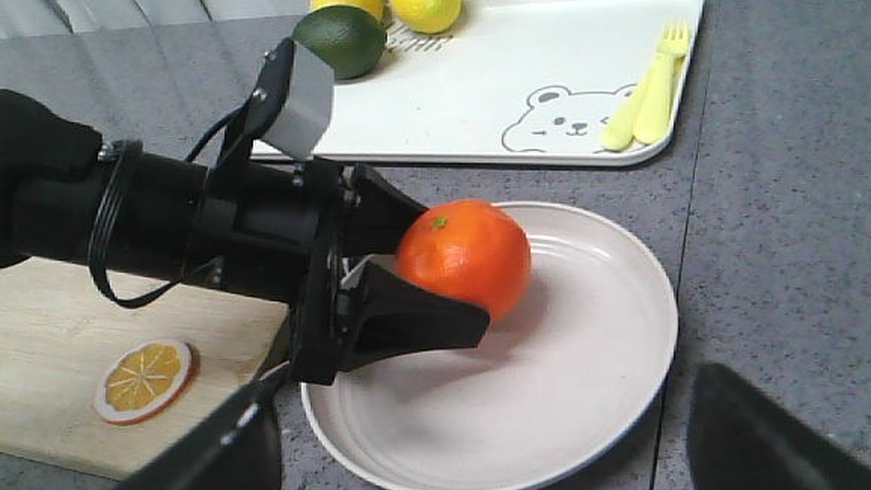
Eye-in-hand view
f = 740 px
Input: The plate near 603,380: nearer than 0.4 m to the end effector's fingertips? (Y/N)
Output: Y
